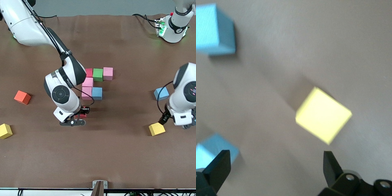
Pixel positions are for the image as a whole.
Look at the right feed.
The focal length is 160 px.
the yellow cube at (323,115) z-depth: 24 cm.
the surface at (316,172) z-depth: 31 cm.
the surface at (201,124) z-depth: 32 cm.
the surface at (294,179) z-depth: 32 cm.
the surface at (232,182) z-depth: 33 cm.
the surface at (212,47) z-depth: 24 cm.
